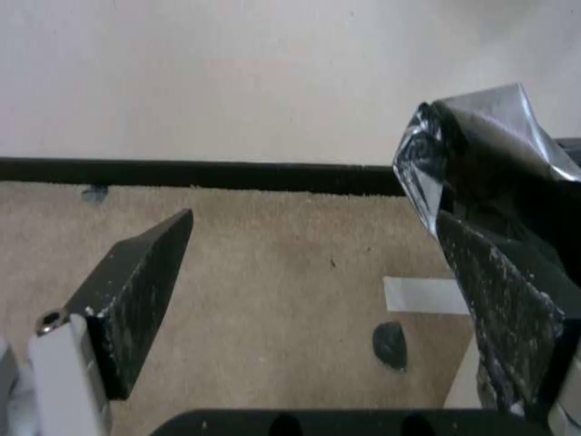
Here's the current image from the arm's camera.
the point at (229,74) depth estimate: 535 mm
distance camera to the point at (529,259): 86 mm
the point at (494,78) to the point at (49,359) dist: 609 mm
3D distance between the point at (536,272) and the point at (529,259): 6 mm
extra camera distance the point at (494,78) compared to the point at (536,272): 403 mm
